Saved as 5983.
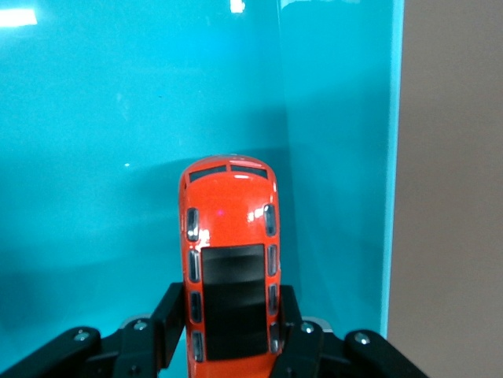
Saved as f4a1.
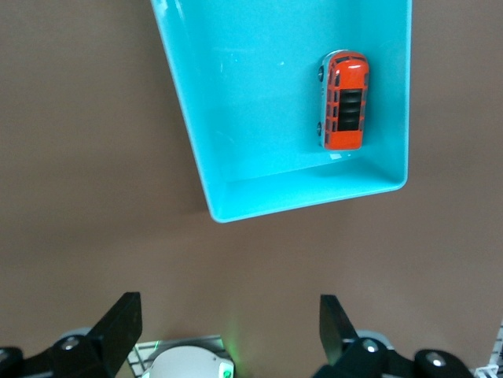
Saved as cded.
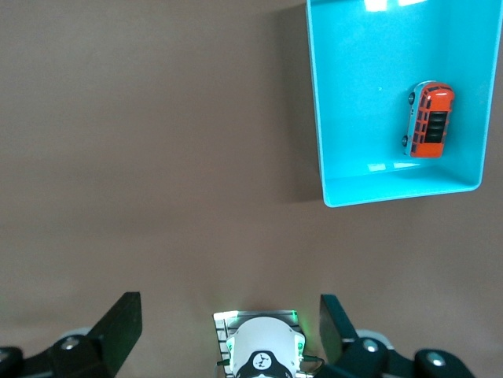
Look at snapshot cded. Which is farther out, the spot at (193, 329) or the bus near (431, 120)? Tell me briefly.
The spot at (193, 329).

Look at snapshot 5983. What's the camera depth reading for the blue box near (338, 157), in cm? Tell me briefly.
Depth: 15.2 centimeters.

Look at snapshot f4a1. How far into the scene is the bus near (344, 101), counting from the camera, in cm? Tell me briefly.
Looks like 37.3 centimeters.

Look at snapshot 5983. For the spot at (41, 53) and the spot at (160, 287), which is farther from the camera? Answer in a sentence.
That would be the spot at (160, 287).

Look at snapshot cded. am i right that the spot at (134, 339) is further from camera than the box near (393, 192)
no

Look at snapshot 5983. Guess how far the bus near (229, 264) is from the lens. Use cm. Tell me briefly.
Somewhere near 14.1 centimeters.

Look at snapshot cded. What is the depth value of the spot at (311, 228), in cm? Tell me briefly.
Somewhere near 61.4 centimeters.

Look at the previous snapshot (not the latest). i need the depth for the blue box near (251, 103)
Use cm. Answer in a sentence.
I'd say 42.1 centimeters.

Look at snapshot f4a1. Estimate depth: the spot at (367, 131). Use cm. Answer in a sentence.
It's about 43.8 centimeters away.

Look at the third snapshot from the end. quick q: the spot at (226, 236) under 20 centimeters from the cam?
yes

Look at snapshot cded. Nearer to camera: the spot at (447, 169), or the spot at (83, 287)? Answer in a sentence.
The closer one is the spot at (447, 169).

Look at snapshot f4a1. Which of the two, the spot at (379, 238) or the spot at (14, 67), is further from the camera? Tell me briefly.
The spot at (379, 238), I'd say.

